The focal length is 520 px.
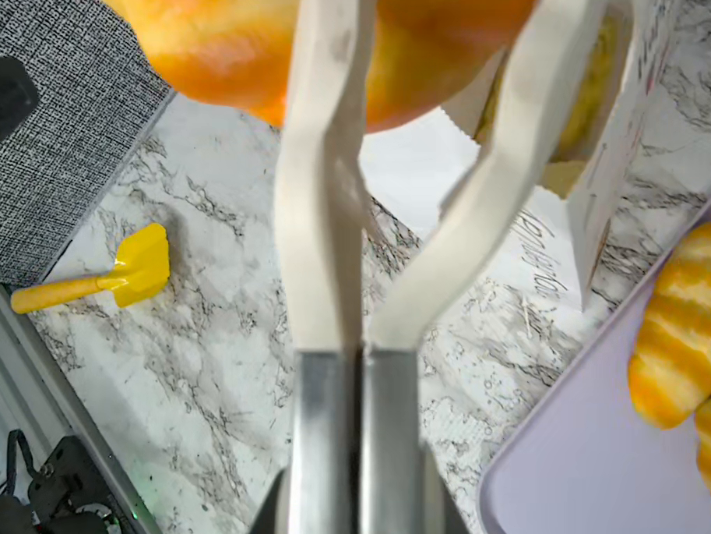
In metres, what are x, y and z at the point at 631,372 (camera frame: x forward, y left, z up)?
(0.353, -0.184, -0.063)

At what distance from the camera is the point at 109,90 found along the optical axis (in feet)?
1.981

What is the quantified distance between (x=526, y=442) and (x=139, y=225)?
1.415 feet

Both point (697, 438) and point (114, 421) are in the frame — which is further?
point (114, 421)

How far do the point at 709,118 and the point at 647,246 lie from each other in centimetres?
10.2

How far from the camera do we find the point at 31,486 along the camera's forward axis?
0.530 m

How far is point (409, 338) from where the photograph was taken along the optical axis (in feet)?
0.228

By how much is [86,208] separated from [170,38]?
65.3cm

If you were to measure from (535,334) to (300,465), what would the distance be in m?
0.360

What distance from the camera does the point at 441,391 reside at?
1.381 feet

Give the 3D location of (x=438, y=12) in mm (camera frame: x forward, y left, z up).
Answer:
(83, -14, 40)

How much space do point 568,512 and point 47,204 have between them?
24.41 inches

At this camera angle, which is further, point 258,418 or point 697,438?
point 258,418

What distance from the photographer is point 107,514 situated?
0.508 m

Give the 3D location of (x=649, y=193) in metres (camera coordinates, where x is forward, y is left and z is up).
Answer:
(0.383, -0.220, 0.053)

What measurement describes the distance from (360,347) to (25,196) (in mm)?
661

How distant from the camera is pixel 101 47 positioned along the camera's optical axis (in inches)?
22.32

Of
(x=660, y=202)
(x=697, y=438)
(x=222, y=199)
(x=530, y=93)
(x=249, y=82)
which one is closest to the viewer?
(x=530, y=93)

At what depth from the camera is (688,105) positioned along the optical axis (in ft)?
1.250

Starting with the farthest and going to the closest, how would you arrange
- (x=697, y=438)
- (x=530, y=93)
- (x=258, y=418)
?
(x=258, y=418), (x=697, y=438), (x=530, y=93)

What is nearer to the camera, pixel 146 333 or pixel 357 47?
pixel 357 47

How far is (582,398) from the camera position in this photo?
37.9cm

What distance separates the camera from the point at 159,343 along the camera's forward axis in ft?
1.754
